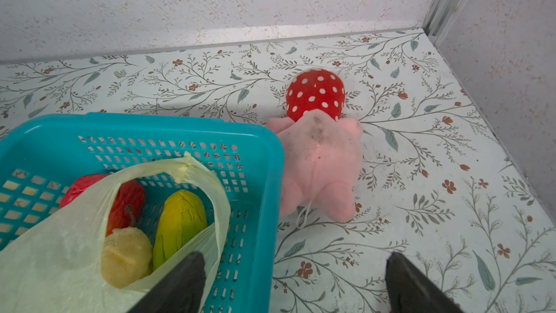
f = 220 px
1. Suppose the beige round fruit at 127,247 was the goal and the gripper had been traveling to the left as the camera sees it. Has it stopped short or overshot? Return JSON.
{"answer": "stopped short"}
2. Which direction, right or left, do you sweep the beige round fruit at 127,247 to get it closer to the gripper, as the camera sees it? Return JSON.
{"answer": "right"}
